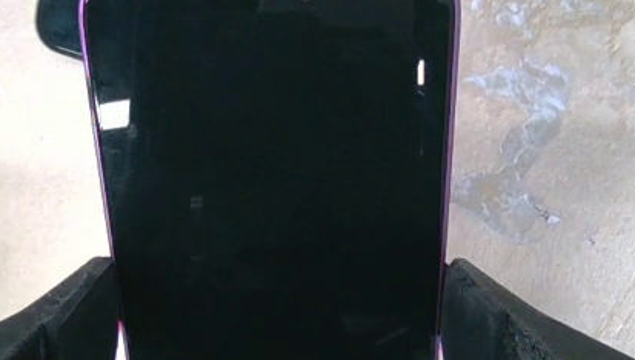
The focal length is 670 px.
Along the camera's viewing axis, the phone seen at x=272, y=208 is 13 cm out.
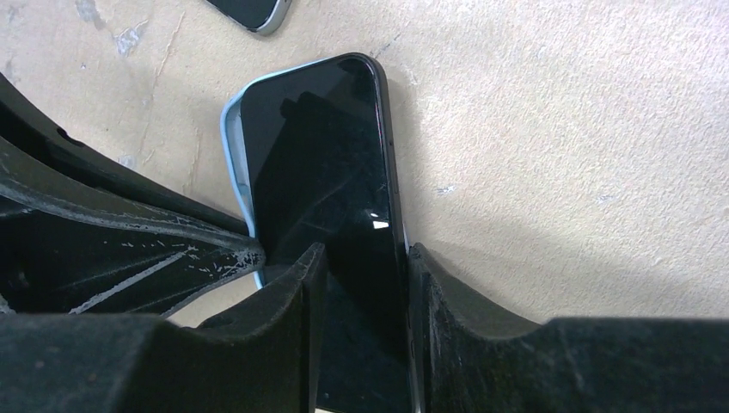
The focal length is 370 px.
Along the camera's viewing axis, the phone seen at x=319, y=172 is 15 cm out.
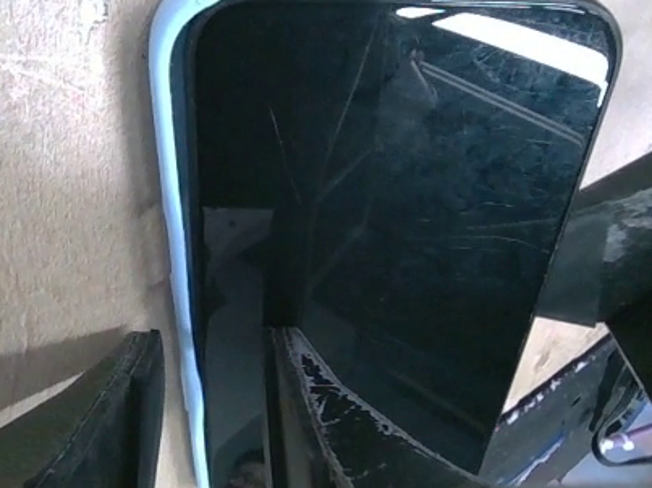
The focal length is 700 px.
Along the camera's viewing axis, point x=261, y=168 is 13 cm out.
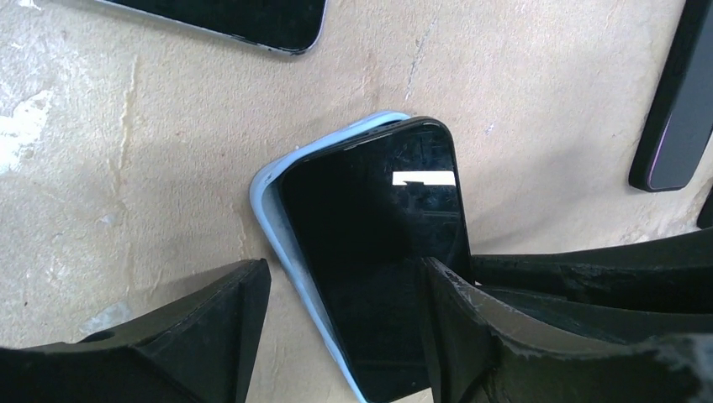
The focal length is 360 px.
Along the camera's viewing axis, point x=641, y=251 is 14 cm out.
